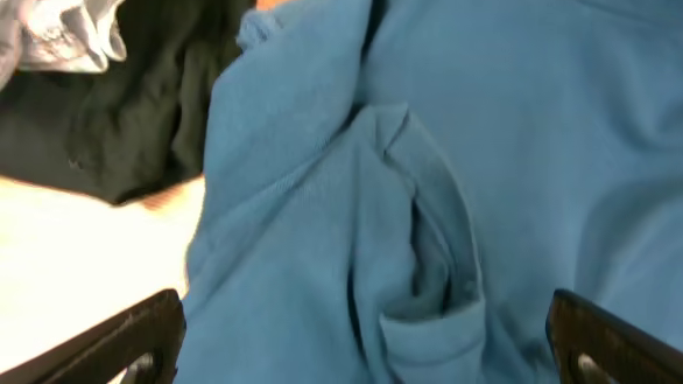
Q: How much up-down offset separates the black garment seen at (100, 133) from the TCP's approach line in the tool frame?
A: Up 1.3 cm.
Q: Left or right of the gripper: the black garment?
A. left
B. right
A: A.
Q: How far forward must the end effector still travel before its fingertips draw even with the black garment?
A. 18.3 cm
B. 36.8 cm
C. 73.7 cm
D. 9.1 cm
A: D.
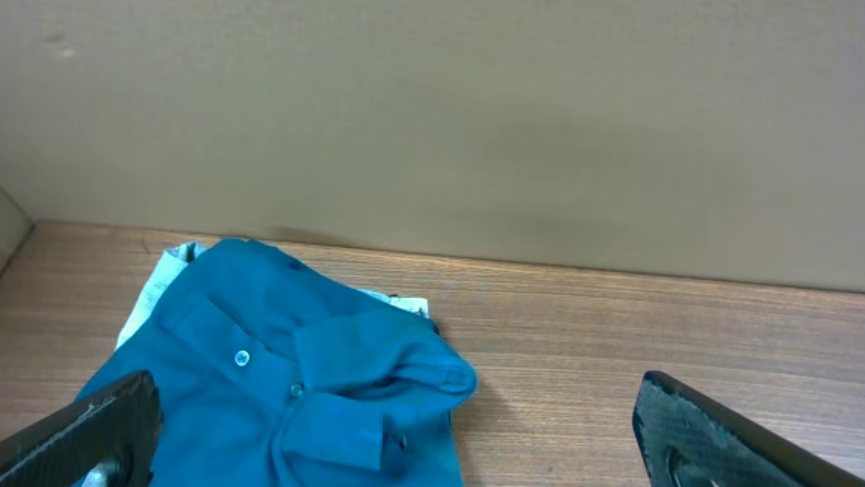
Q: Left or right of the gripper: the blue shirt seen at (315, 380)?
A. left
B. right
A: A.
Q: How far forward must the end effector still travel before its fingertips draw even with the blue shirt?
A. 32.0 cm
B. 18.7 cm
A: B.
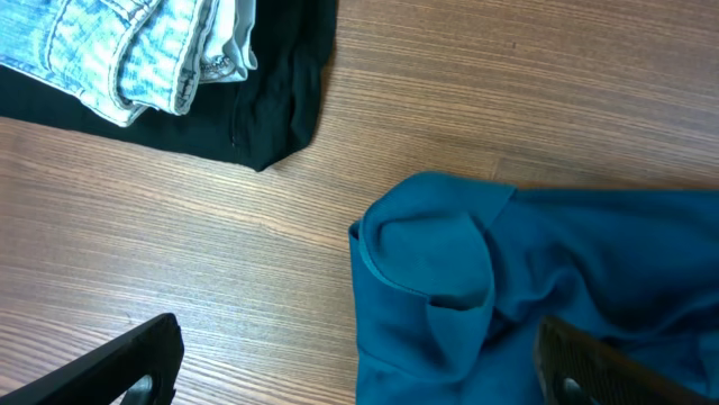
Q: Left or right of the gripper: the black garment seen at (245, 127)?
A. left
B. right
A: A.
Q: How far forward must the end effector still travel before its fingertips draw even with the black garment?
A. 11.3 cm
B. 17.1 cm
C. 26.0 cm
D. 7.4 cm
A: B.
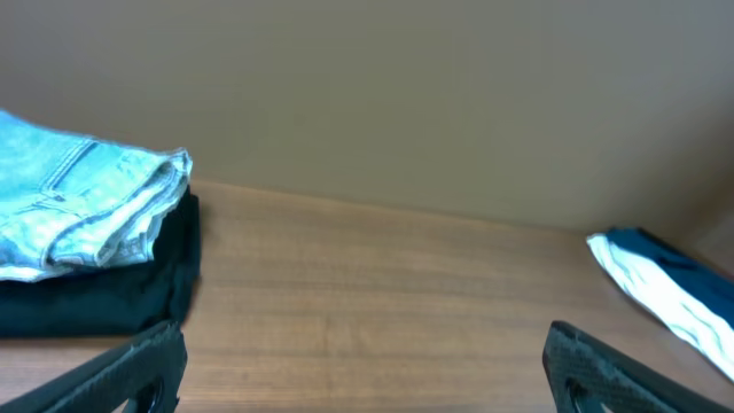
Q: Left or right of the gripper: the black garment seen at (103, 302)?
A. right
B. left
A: B.
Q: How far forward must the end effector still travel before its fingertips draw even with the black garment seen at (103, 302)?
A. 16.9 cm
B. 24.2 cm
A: A.
